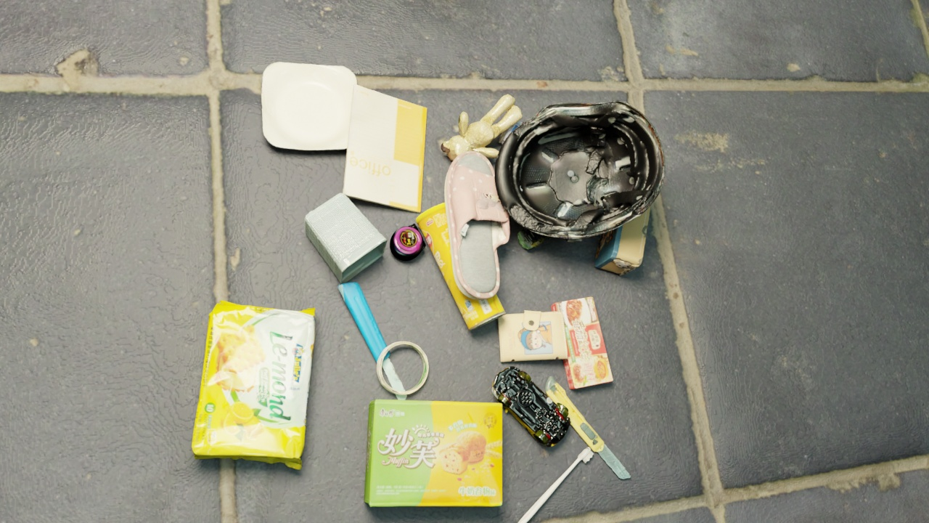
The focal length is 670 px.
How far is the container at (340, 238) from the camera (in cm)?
108.6
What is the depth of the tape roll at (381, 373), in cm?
108.0
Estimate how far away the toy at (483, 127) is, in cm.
118.4
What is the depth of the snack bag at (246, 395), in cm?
100.5
